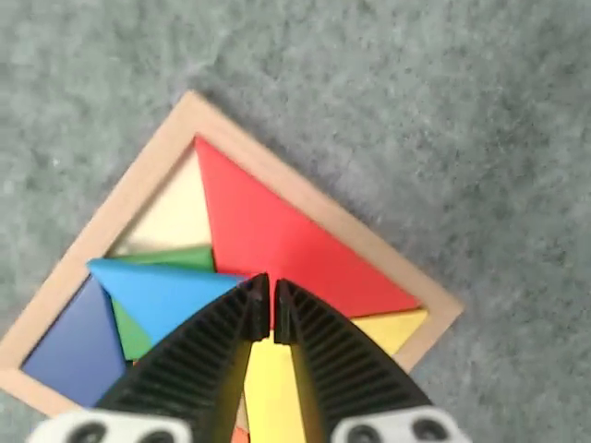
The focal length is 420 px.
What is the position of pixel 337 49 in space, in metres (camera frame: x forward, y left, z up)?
(0.140, -0.015, 0.056)

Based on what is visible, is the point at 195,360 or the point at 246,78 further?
the point at 246,78

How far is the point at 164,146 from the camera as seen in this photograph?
0.135 m

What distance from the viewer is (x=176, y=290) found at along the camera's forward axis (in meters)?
0.136

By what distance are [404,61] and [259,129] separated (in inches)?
2.13

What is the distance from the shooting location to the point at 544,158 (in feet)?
0.495

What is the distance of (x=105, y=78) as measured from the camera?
0.138 metres

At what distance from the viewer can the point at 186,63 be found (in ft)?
0.454

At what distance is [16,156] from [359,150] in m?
0.115

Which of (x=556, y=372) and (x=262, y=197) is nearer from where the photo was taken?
(x=262, y=197)

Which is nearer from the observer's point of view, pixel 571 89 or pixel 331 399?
pixel 331 399

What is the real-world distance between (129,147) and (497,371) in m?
0.161

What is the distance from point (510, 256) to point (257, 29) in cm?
12.1

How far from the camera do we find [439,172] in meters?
0.150

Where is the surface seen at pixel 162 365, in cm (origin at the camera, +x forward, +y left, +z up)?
(8.8, 2.7, -3.1)

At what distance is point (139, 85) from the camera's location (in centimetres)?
13.9

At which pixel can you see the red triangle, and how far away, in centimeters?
(277,231), 14.1 centimeters

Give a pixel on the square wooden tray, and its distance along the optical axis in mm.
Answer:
(111,217), 138 mm

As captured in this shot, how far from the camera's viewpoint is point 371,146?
14.7 centimetres
